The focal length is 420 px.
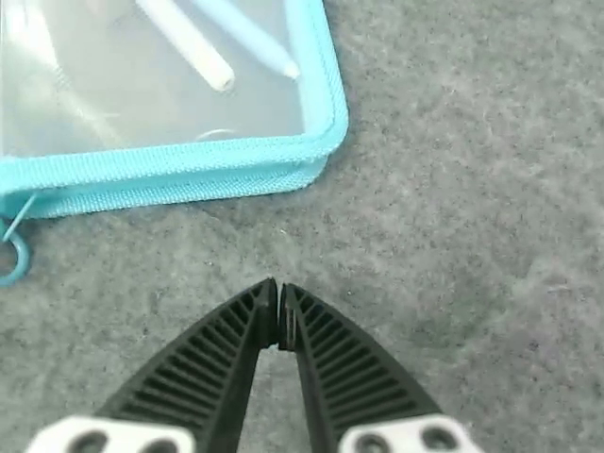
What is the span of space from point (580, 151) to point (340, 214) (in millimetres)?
113

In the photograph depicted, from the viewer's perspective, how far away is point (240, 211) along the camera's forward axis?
16.6cm

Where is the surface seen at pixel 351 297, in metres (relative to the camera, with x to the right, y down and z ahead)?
(0.015, 0.027, 0.160)

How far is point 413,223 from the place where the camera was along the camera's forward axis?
0.171 metres

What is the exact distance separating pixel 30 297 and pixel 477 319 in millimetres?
162

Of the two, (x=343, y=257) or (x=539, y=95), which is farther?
(x=539, y=95)

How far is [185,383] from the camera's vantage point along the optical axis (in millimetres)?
85

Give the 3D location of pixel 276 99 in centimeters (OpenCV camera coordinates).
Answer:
(-1.4, -5.4, 18.2)

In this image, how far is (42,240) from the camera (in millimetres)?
156

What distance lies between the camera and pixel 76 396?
0.141m

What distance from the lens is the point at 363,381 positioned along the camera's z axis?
88mm

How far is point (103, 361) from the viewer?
14.5cm

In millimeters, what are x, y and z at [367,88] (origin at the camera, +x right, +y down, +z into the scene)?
(25, -61, 188)

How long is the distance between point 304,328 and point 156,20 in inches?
6.12

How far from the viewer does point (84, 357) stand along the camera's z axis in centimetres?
14.5

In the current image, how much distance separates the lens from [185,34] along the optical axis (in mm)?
185

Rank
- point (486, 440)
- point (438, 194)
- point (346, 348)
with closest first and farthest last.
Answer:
point (346, 348) → point (486, 440) → point (438, 194)

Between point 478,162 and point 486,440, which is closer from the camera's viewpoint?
point 486,440

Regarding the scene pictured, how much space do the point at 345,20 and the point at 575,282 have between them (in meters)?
0.150

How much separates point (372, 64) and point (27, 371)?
0.179 m

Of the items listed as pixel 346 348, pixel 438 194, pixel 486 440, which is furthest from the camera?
pixel 438 194

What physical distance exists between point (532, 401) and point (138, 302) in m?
0.147

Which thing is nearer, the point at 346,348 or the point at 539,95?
the point at 346,348
